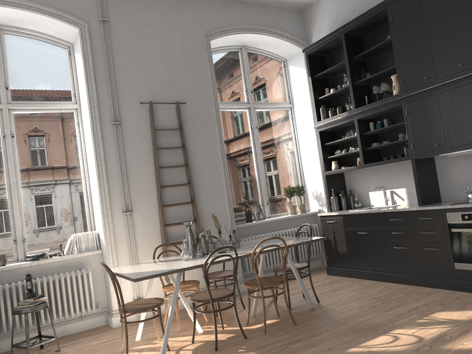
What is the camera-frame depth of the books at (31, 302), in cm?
437.6
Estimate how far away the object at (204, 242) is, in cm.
448.7
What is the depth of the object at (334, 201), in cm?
635.8
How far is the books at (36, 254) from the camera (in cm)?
492.4
